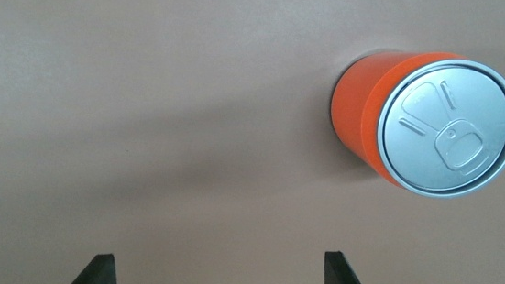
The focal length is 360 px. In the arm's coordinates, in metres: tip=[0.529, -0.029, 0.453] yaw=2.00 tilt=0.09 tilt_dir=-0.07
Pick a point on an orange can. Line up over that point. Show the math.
Orange can: pixel (425, 127)
Going straight down, the gripper lands at: (246, 112)
Gap right in the picture ≈ 0.213 m
Gap up in the picture ≈ 0.013 m (measured parallel to the ground, though from here the point appears below the landing spot)
Picture right, in the arm's axes = (cos(yaw), sin(yaw)) = (cos(2.00), sin(2.00)) = (-0.416, 0.909)
Picture up, in the arm's axes = (-sin(yaw), cos(yaw)) = (-0.909, -0.416)
Move = gap right × picture right + gap up × picture up = 0.213 × (-0.416, 0.909) + 0.013 × (-0.909, -0.416) = (-0.100, 0.188) m
Goal = tip + move = (0.529, -0.029) + (-0.100, 0.188) = (0.429, 0.159) m
Distance to move = √((-0.100)² + 0.188²) = 0.213 m
Already lined up (within 0.02 m)? 0.213 ≥ 0.02, so no
